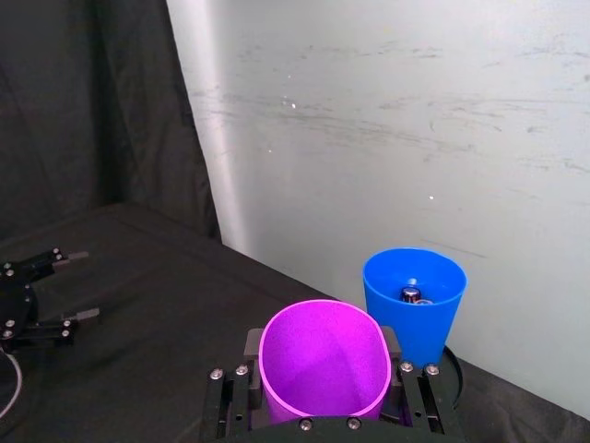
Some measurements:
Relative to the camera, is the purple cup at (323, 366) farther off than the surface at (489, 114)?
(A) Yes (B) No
(B) No
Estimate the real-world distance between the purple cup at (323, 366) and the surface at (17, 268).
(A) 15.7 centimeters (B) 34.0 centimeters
(B) 34.0 centimeters
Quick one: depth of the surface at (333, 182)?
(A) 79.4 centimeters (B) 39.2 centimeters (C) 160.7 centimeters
(A) 79.4 centimeters
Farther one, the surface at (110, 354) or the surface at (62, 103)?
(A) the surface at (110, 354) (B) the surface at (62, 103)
(B) the surface at (62, 103)
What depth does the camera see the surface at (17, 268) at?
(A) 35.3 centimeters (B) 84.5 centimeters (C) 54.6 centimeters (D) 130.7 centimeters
(A) 35.3 centimeters
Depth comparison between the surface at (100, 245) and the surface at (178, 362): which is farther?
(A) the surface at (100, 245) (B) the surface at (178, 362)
(A) the surface at (100, 245)
